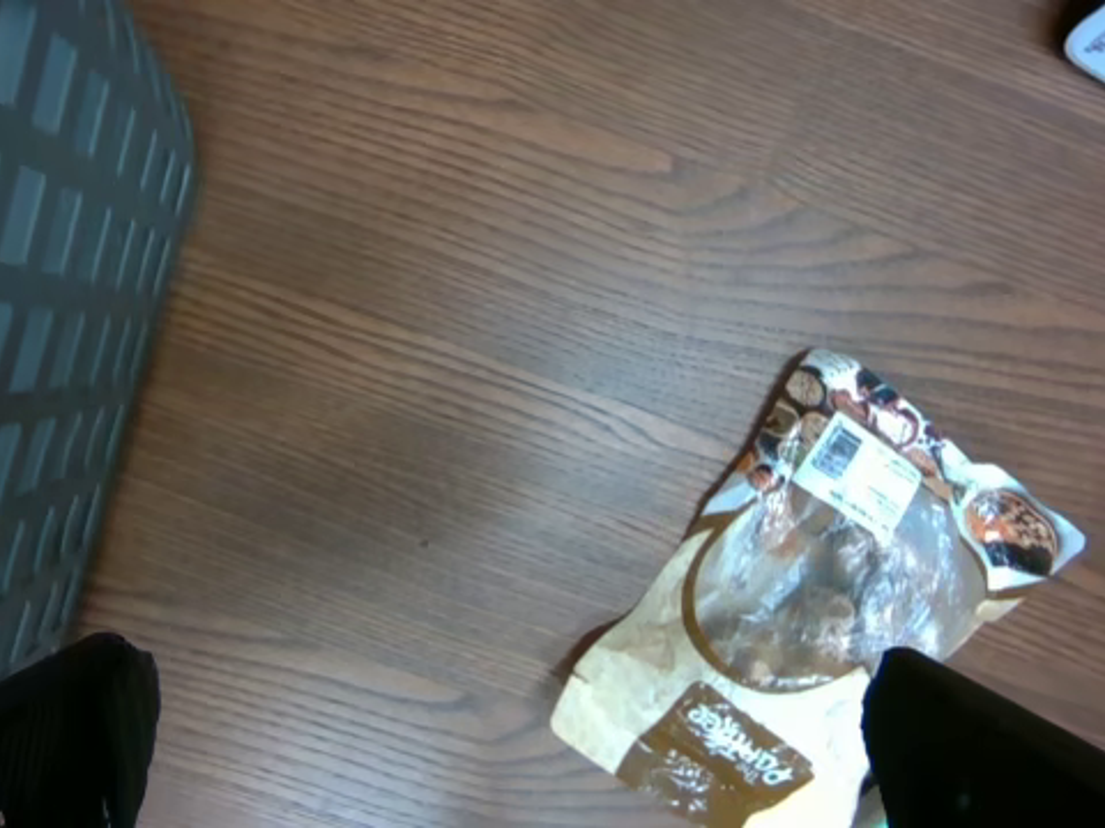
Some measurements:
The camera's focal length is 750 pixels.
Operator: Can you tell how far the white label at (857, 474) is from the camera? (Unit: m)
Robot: About 0.348 m.
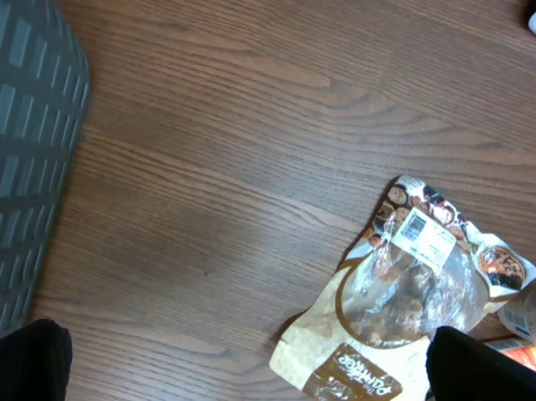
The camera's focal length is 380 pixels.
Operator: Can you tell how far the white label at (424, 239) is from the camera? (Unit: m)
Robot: About 0.346 m.
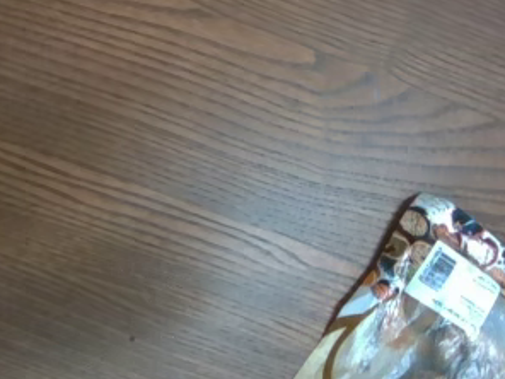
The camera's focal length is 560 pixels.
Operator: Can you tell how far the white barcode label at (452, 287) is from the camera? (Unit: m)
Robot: About 0.346 m.
